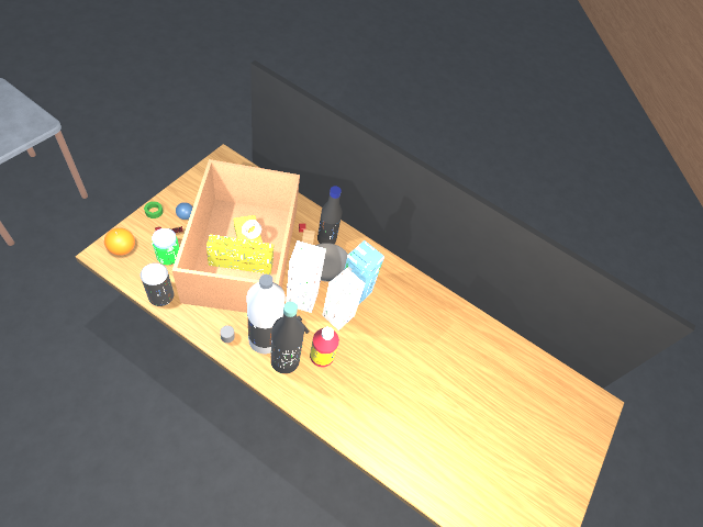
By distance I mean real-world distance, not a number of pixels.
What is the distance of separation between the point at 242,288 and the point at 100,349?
46.85 inches

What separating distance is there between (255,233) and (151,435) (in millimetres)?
1055

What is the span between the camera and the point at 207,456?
2.057 metres

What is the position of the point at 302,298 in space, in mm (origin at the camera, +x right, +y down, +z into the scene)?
(-133, 94, 1437)

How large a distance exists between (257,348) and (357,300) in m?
0.290

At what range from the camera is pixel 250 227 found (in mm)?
1571

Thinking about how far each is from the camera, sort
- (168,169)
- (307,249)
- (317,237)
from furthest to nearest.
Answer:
(168,169)
(317,237)
(307,249)

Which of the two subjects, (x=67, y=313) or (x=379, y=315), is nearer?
(x=379, y=315)

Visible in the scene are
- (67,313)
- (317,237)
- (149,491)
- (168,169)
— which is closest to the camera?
(317,237)

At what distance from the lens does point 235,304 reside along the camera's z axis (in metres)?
1.433

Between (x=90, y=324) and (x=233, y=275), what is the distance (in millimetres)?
1098

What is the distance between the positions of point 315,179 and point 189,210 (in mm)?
496

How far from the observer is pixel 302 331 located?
1246 mm

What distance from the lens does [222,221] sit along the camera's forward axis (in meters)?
1.616

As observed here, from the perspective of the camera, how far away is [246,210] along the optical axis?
1.652 meters

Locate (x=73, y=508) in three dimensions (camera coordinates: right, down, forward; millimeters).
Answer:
(-982, 867, 1904)

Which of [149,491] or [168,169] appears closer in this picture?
[149,491]

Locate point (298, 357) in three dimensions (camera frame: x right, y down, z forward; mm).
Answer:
(-134, 237, 1335)

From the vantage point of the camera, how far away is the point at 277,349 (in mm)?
1272

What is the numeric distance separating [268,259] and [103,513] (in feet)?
3.893

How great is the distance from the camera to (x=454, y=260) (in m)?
1.749

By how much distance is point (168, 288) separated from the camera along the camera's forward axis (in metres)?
1.396
